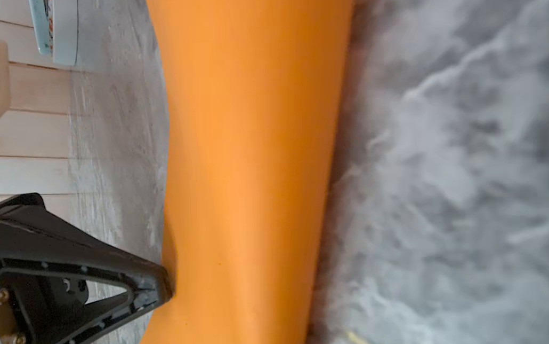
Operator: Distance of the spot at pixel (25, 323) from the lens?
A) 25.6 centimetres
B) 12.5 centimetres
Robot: B
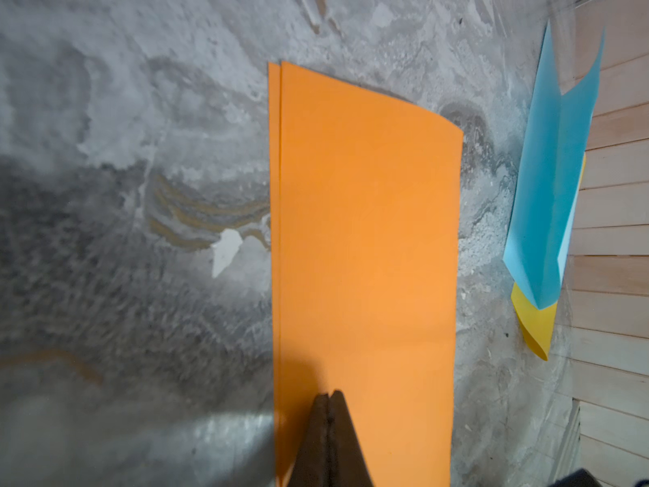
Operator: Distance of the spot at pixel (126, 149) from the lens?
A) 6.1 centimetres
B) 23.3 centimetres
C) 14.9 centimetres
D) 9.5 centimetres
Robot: A
